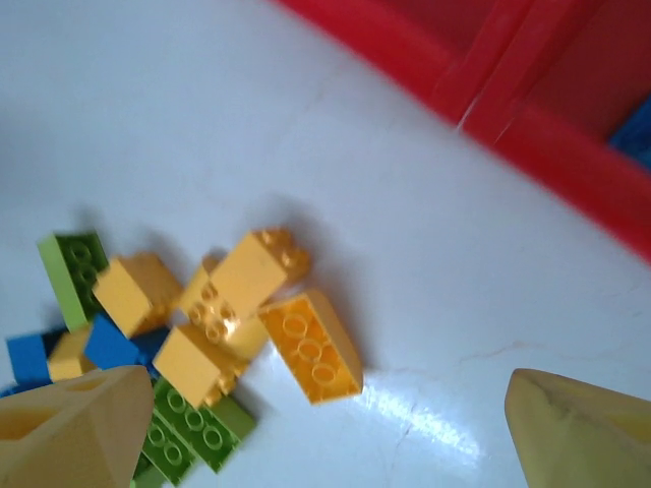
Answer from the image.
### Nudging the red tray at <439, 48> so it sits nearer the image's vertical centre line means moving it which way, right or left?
left

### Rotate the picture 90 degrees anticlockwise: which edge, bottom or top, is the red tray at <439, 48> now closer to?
top

